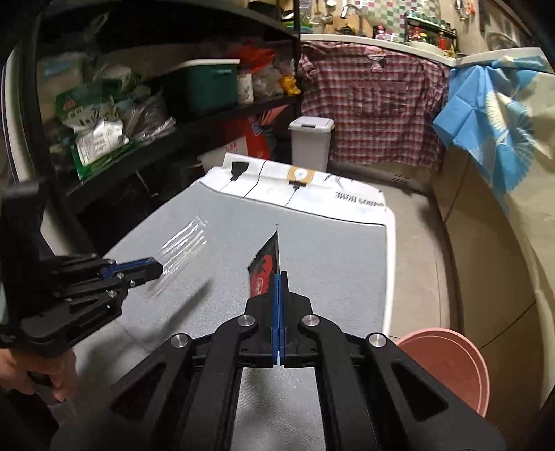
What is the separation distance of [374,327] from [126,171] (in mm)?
473

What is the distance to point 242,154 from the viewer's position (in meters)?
0.766

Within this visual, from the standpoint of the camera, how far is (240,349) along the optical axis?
6.6 cm

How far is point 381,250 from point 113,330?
0.429m

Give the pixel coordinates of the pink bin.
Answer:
(447, 368)

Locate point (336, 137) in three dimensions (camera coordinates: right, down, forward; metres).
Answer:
(0.321, -0.484, 1.047)

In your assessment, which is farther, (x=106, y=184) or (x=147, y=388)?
(x=106, y=184)

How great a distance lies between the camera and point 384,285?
26.5 cm

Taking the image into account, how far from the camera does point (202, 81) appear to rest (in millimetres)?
441

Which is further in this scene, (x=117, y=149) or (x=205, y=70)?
(x=205, y=70)

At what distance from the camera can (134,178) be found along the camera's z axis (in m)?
0.481

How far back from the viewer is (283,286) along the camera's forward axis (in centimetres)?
10.3

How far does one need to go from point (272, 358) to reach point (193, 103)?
1.959 feet

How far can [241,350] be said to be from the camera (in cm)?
6.6

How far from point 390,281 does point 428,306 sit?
467 mm

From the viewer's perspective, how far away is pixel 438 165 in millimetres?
827

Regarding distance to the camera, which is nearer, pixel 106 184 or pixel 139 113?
pixel 106 184

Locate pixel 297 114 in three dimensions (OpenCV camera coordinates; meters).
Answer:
(0.108, -0.623, 1.058)
